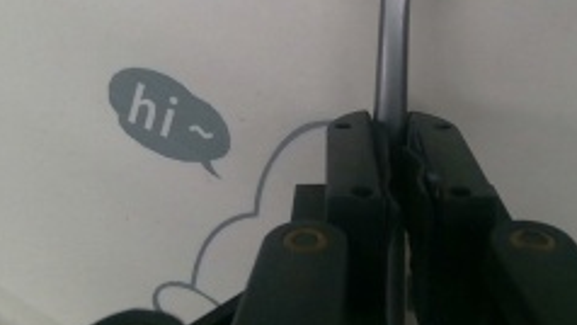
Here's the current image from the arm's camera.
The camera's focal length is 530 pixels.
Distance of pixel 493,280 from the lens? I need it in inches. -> 2.6 inches
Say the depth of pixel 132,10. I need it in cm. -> 12.4 centimeters
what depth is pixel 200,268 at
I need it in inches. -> 5.5 inches
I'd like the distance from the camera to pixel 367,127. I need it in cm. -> 9.1 centimeters
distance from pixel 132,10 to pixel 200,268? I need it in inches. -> 2.6 inches
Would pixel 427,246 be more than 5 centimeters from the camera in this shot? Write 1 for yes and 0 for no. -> 1
